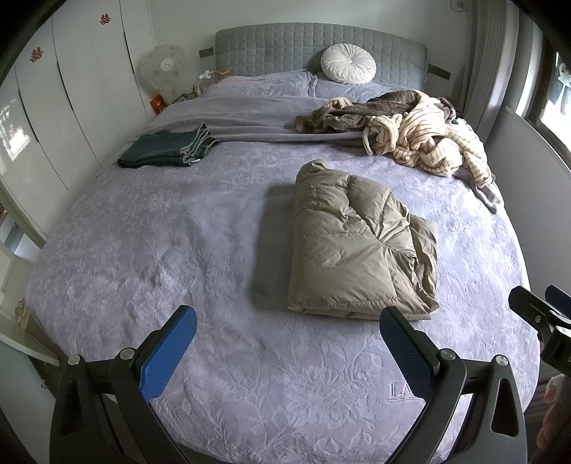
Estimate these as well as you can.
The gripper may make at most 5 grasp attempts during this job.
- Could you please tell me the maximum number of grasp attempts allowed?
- 5 attempts
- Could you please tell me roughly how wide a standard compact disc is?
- About 12 centimetres
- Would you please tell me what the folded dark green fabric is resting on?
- The bed
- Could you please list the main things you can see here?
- Bed, cushion, folded fabrics, fan, curtain, gripper
- Estimate the true distance between the surface at <244, 187> and the round white cushion near <348, 64>.
- About 1137 mm.
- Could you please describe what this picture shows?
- A robot gripper reaches over a bed with a grey patterned cover, on which several pieces of fabric and a round cushion are lying.
